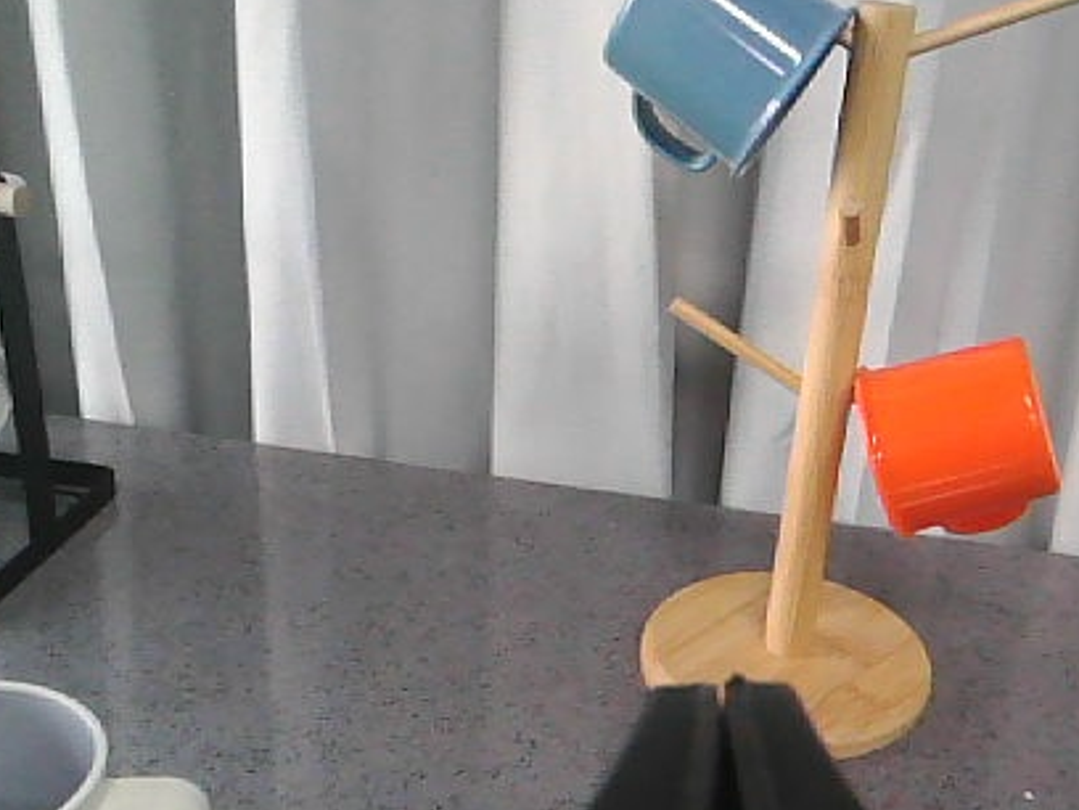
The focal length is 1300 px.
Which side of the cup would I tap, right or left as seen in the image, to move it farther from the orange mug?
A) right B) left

A

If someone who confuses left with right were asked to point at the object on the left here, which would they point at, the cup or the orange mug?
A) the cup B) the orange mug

B

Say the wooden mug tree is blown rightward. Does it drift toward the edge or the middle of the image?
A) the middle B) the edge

B

